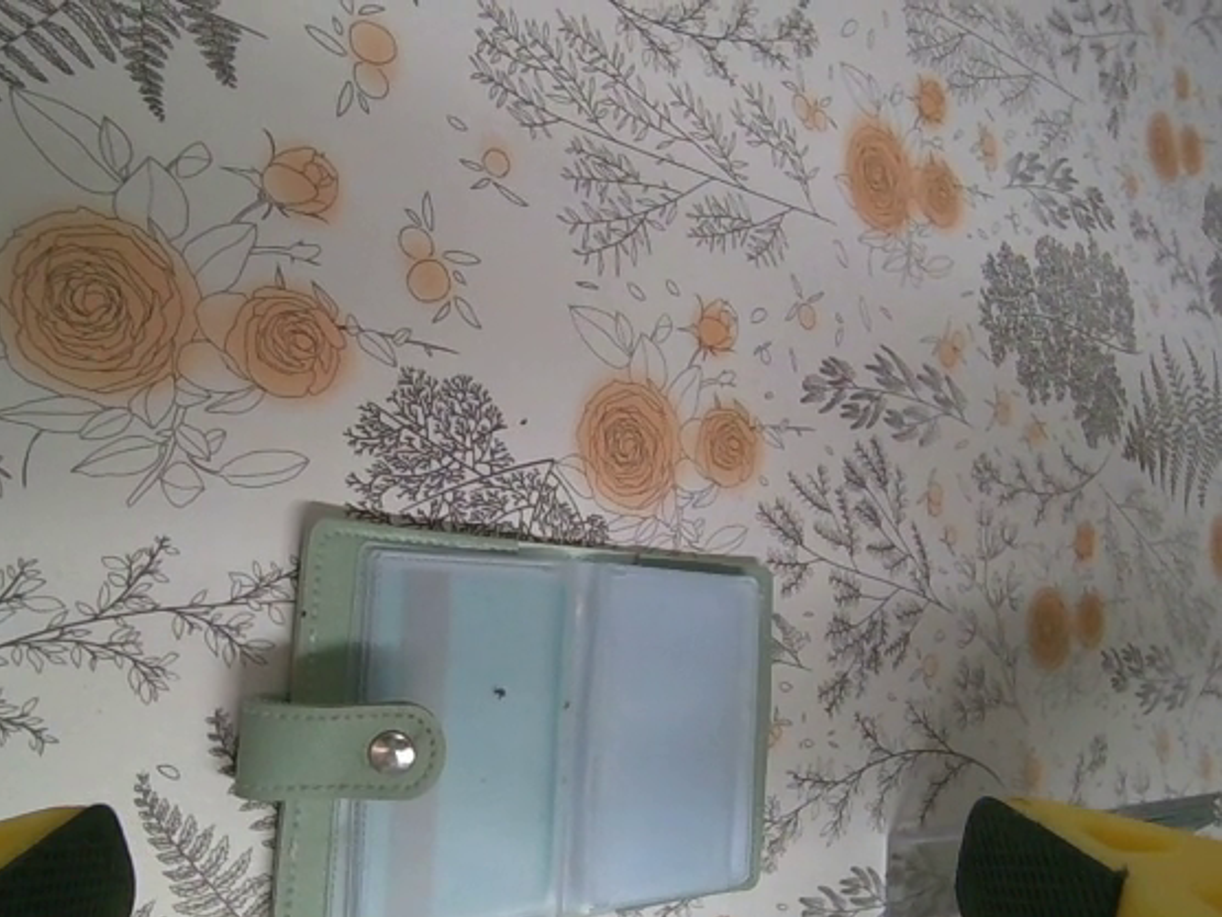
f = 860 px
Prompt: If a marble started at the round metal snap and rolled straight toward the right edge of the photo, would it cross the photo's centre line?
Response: yes

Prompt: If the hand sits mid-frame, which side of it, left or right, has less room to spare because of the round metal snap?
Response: left

